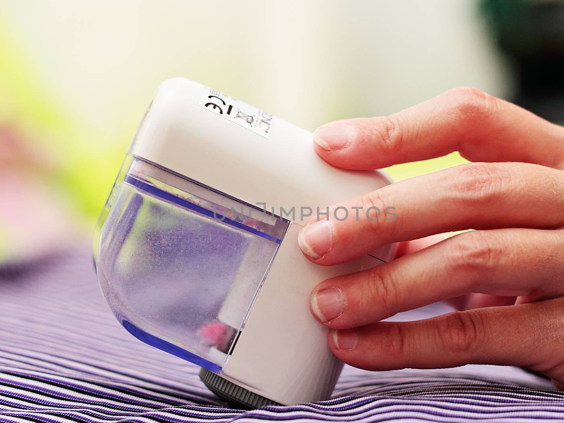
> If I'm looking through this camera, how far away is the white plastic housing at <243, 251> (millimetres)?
197
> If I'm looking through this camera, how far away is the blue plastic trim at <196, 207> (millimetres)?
193
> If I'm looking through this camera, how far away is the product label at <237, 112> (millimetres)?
194
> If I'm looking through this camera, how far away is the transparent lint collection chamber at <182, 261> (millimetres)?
194
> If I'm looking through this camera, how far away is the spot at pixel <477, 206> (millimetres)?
195
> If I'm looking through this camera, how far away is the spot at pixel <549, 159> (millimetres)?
224
